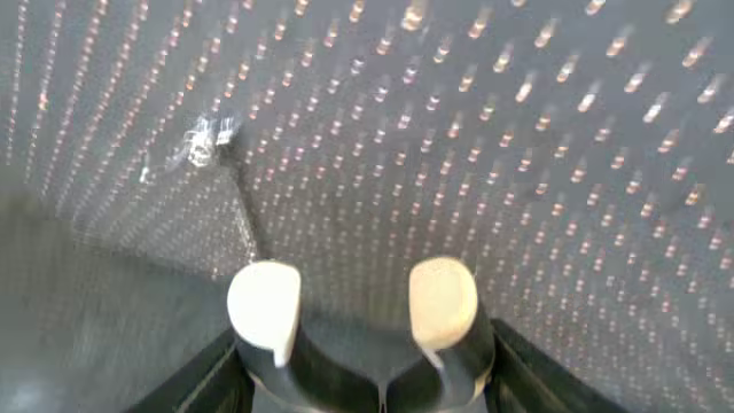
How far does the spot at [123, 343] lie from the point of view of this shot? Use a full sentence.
The spot at [123, 343] appears at a camera distance of 10.8 inches.
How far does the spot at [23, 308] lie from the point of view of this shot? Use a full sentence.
The spot at [23, 308] appears at a camera distance of 11.4 inches.
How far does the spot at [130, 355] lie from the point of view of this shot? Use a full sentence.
The spot at [130, 355] appears at a camera distance of 10.8 inches.
